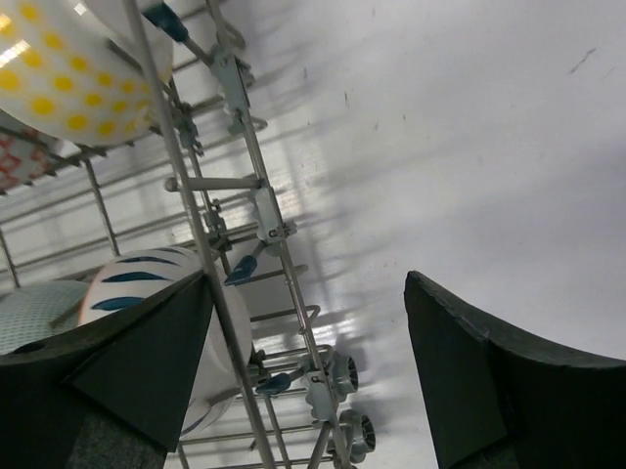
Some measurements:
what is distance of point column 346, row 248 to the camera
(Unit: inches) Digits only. 11.2
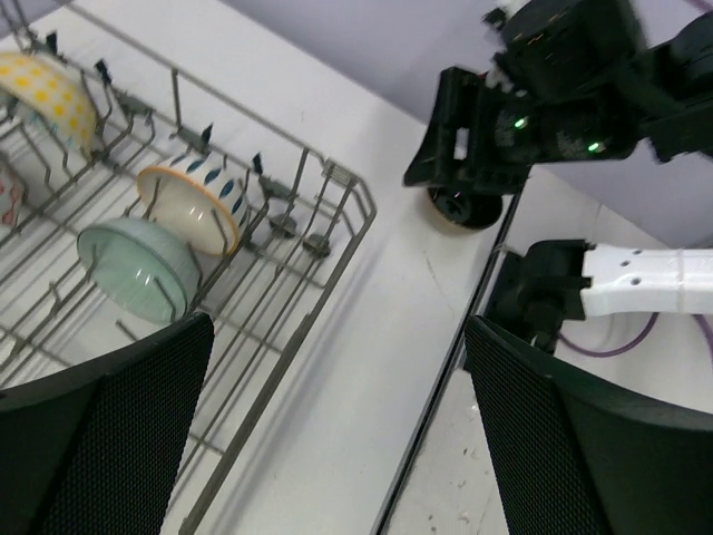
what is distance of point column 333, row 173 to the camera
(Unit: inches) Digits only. 16.8
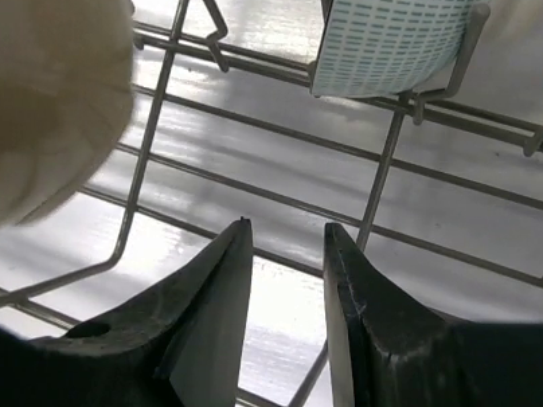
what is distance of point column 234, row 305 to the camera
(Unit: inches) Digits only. 4.7
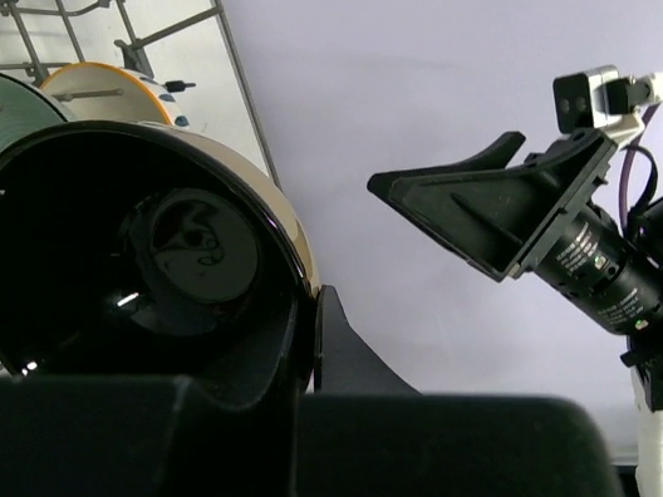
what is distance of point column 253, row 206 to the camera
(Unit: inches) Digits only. 5.0
